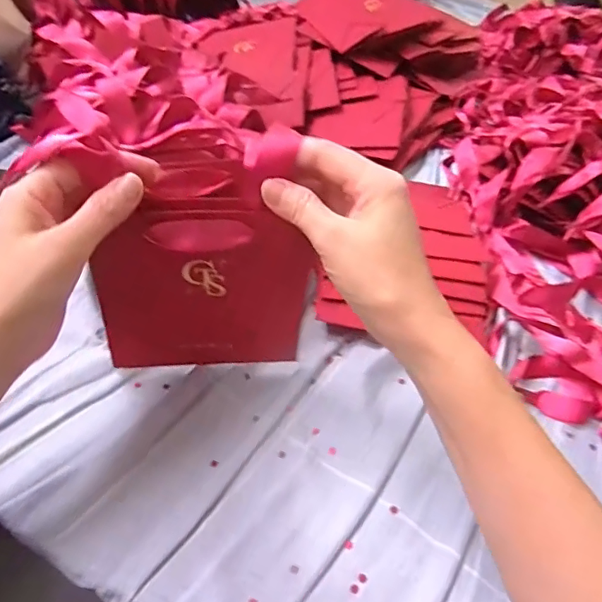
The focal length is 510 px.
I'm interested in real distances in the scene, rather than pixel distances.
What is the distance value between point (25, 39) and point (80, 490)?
1.851ft

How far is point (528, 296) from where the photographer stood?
48.4 cm

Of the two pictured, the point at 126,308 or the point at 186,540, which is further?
the point at 126,308

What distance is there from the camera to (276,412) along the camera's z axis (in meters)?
0.374

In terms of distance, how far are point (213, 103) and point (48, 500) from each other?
32.0cm

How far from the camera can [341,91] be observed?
2.131ft

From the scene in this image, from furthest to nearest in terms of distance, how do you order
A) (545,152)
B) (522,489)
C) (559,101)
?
(559,101)
(545,152)
(522,489)

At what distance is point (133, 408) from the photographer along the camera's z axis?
36.0 cm

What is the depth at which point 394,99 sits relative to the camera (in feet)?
2.133

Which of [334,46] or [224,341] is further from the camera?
[334,46]

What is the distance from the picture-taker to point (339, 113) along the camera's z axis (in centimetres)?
64.0

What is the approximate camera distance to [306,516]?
0.324 m

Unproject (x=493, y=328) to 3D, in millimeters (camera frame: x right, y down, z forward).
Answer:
(166, 25, 457)

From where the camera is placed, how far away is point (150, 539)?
0.985ft

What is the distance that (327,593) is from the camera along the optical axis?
0.295 metres

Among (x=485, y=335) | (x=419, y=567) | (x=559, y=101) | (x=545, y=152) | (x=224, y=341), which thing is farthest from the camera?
(x=559, y=101)

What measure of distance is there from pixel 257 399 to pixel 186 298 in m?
0.096

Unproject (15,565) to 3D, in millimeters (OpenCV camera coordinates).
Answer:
(-573, 532, 964)

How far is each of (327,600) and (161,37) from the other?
561 millimetres

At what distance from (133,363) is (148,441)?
0.205ft

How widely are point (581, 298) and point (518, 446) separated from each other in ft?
1.099

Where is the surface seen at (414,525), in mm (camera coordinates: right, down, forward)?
(72, 145, 331)

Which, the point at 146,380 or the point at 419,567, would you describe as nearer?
the point at 419,567
